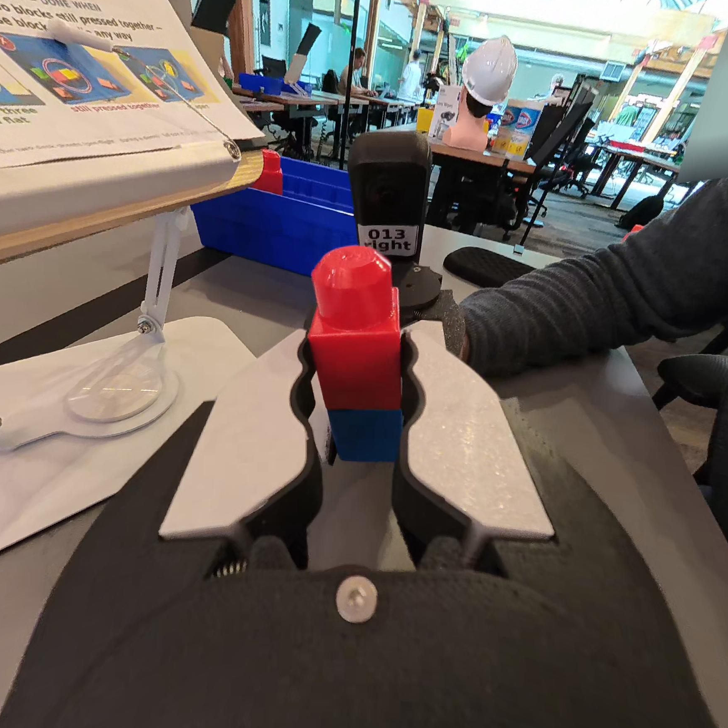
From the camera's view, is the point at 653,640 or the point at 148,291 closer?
the point at 653,640

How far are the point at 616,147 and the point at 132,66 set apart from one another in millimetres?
6581

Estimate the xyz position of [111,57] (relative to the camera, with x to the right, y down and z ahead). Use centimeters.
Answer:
(-14.5, -17.6, 19.2)

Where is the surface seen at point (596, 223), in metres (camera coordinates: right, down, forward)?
(2.903, -1.759, 4.253)

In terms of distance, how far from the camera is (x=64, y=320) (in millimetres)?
332

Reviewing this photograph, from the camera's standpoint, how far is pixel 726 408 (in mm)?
303

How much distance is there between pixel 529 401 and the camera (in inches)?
13.75

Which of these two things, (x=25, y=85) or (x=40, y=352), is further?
(x=40, y=352)

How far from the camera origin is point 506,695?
0.041 metres

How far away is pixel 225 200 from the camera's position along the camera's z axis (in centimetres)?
43.6

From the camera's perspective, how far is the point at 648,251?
1.157 ft

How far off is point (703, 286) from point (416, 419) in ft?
1.349

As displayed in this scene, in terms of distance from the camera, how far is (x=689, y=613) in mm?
216

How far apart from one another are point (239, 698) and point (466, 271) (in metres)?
0.581

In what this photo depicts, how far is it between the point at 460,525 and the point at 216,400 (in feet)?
0.223

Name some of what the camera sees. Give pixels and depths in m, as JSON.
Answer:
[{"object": "blue bin", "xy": [271, 219], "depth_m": 0.435}, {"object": "blue block", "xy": [366, 436], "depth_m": 0.147}, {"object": "red block", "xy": [354, 355], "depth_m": 0.117}]

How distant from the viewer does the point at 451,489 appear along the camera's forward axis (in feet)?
0.227

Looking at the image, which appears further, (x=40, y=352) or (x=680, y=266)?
(x=680, y=266)
